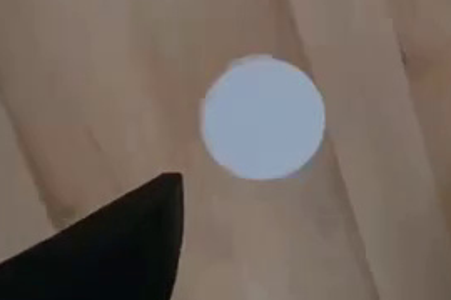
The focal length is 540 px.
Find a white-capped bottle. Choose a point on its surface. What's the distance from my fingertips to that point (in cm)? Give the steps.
Where the fingertips would meet: at (339, 204), depth ≈ 11.0 cm
White-capped bottle: at (264, 117), depth ≈ 19.6 cm
Ahead = object depth − fingertip depth = 19.6 − 11.0 = 8.6 cm
Right of the fingertips ≈ -1.9 cm
Down from the fingertips ≈ -1.6 cm
Total distance = √(ahead² + right² + down²) = √(8.6² + (-1.9)² + (-1.6)²) = 9.0 cm
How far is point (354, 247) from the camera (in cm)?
28.1
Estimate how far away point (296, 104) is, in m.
0.198
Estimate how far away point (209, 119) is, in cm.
19.3
